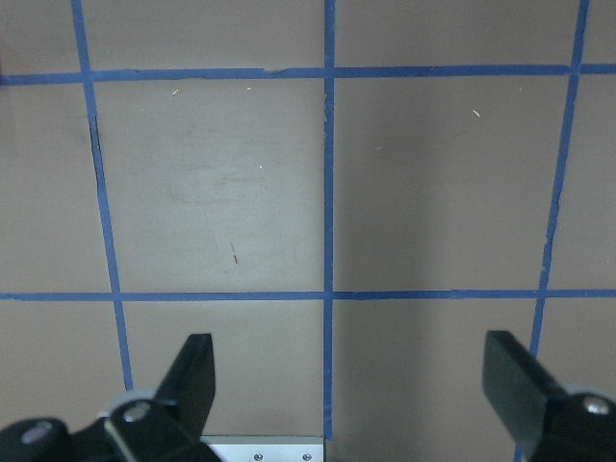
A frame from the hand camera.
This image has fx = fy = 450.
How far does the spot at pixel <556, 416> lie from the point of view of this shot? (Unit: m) 0.099 m
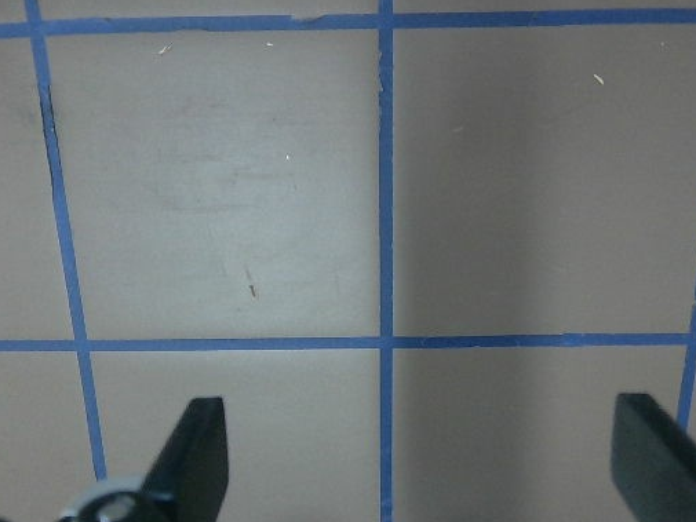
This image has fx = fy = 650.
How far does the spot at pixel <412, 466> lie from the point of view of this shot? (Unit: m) 0.537 m
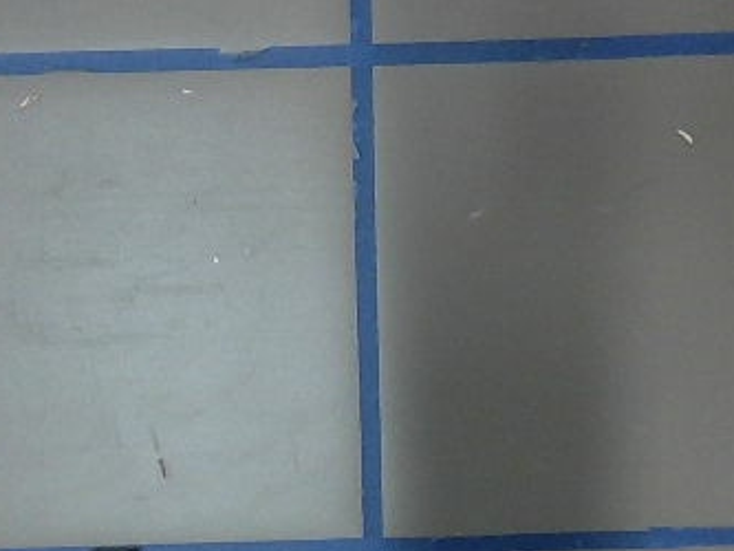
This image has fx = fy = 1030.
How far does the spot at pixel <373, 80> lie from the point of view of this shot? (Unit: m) 0.468 m
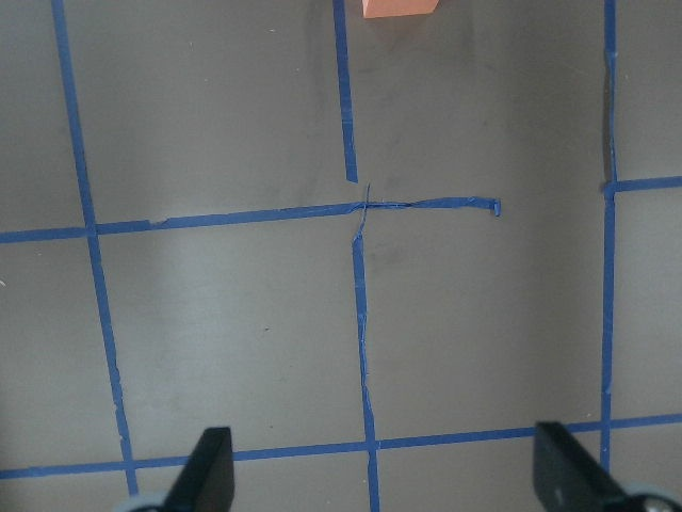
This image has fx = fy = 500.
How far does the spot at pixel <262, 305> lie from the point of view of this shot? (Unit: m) 0.465 m
